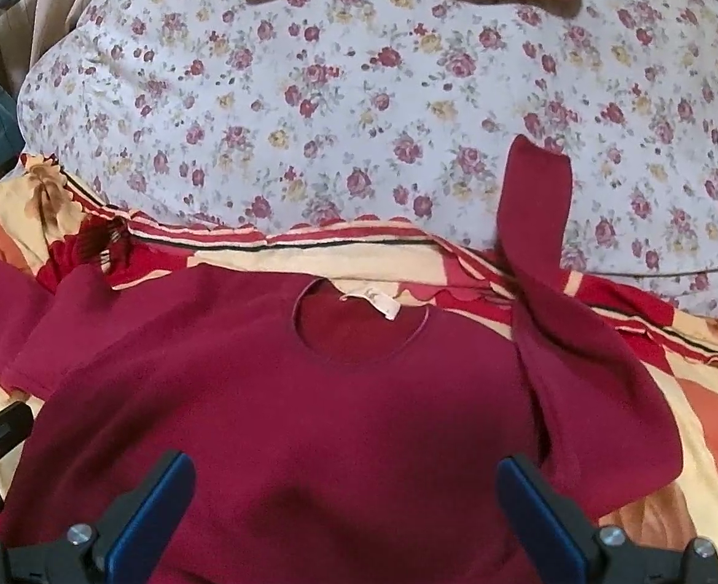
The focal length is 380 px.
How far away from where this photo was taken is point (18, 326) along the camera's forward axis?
0.277m

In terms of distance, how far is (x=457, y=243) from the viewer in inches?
14.47

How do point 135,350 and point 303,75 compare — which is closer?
point 135,350

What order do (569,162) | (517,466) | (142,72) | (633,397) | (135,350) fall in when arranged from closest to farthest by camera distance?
(517,466)
(633,397)
(135,350)
(569,162)
(142,72)

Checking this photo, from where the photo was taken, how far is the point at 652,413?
0.610 ft

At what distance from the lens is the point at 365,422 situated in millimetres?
212

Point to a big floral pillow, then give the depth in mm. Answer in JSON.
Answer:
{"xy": [388, 111], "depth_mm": 355}

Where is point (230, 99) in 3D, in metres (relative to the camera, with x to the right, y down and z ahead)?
(-0.150, -0.240, 0.397)

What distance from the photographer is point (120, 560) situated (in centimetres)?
5.2

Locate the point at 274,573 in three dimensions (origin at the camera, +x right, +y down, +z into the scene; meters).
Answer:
(-0.039, 0.128, 0.135)

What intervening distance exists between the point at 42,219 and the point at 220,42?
330 mm

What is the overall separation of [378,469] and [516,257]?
0.204 metres

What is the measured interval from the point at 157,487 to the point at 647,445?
259 mm

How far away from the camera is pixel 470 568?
0.137 meters

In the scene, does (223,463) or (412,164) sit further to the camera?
(412,164)

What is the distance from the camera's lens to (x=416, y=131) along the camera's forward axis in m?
0.354

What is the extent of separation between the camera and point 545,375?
0.208 metres

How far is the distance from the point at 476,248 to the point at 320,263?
6.13 inches
